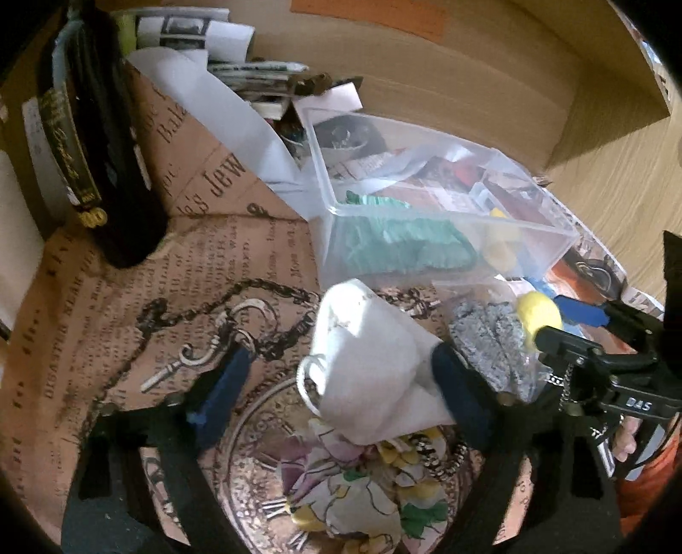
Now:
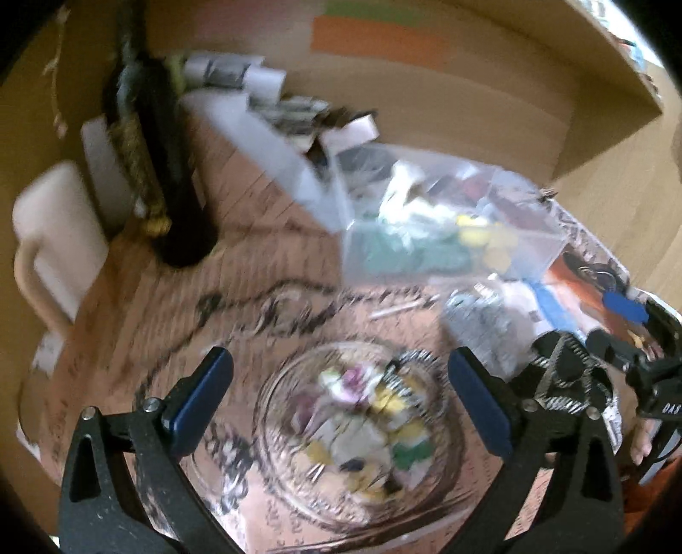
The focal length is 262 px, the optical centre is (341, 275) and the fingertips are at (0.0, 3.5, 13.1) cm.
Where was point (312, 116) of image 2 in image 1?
[285, 78]
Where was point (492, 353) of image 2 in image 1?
[510, 377]
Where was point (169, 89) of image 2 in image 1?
[115, 49]
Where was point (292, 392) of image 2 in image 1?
[261, 442]
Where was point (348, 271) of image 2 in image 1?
[327, 270]
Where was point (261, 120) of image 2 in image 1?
[223, 84]
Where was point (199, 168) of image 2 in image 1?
[143, 142]
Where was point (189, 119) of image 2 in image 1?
[134, 81]
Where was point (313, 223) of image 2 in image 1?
[282, 206]
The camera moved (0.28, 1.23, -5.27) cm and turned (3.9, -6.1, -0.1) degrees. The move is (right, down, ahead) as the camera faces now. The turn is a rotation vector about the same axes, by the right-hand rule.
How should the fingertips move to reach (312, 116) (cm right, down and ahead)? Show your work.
In image 1: (285, 78)
Lens distortion: too large to triangulate
Depth ≈ 24.9 cm
Right of the camera ≈ -3.1 cm
Down from the camera ≈ -17.4 cm
Offset = (right, down, depth) − fingertips = (-3.1, -17.4, 24.9) − (0.0, 3.5, 13.1) = (-3.1, -20.9, 11.8) cm
Between the fingers? no
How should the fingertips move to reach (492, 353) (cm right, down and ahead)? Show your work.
In image 1: (510, 377)
Lens distortion: too large to triangulate
Depth ≈ 16.2 cm
Right of the camera ≈ 11.1 cm
Down from the camera ≈ 5.7 cm
Offset = (right, down, depth) − fingertips = (11.1, 5.7, 16.2) − (0.0, 3.5, 13.1) = (11.1, 2.2, 3.1) cm
Between the fingers? no
